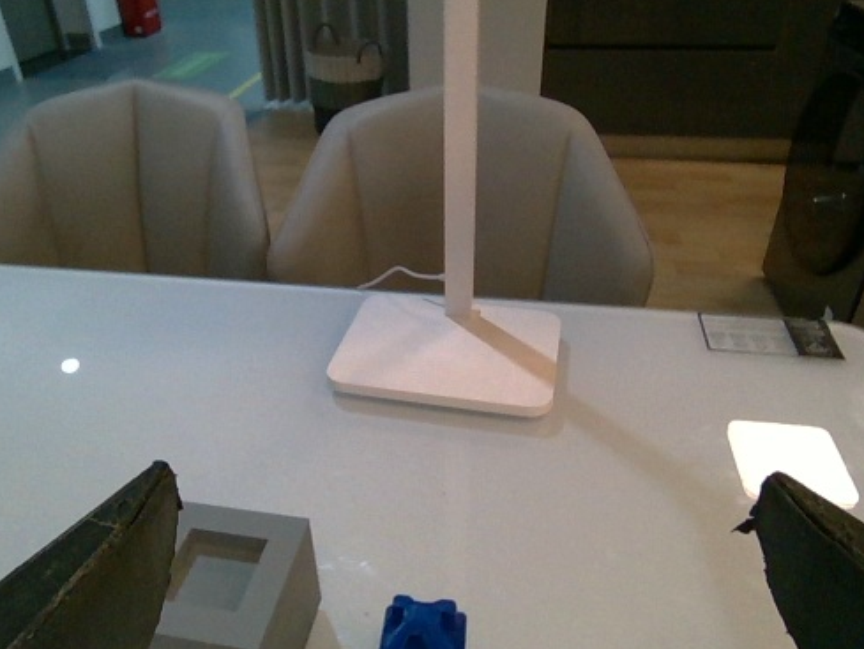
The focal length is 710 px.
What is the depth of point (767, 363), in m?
0.703
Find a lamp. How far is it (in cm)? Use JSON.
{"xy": [465, 354], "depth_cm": 68.8}
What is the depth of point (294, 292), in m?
0.852
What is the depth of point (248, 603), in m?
0.384
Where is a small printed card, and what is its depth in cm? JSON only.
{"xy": [787, 336], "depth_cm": 72.8}
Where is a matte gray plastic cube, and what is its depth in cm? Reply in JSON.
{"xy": [241, 602], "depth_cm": 38.6}
